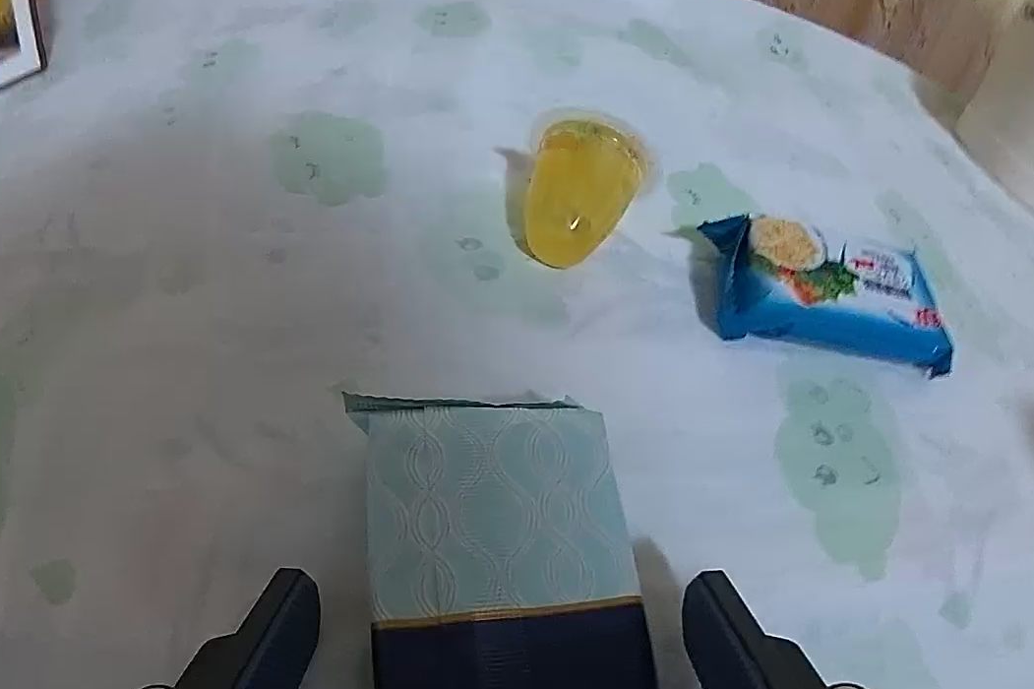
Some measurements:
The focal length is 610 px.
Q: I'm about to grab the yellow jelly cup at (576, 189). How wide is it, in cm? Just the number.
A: 3.3
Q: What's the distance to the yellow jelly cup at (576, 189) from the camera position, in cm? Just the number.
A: 17.4
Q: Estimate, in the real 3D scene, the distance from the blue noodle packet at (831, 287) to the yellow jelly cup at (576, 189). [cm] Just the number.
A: 8.8
